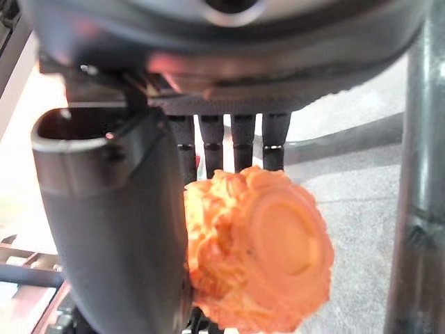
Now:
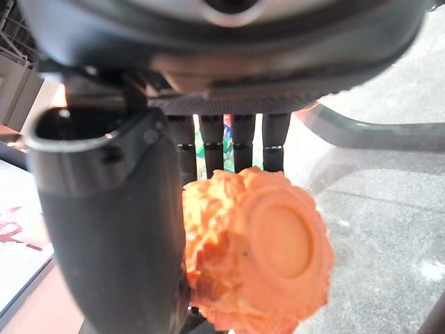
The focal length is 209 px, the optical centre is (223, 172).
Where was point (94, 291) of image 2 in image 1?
moved
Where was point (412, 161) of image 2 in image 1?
[343, 163]
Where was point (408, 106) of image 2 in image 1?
[325, 120]
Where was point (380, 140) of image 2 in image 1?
[313, 152]
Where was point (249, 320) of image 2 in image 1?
moved
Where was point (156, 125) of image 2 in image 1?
on the gripper
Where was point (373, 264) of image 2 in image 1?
[344, 262]
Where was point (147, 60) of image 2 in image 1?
on the gripper
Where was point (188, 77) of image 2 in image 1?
on the gripper
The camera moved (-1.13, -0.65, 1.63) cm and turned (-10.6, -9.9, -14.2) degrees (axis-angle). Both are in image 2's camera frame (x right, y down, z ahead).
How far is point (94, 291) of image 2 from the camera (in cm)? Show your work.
Match in image 1: it moved, so can't triangulate
Depth: about 4.7 cm
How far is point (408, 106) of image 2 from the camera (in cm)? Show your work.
Match in image 1: (325, 120)
Lens distortion: small
With the camera's turn undone = (325, 120) rotated by (10.6, 9.9, 14.2) degrees = (399, 105)
Disparity in x = 399 - 408 = -9 px, too small to triangulate
Depth: about 54.2 cm
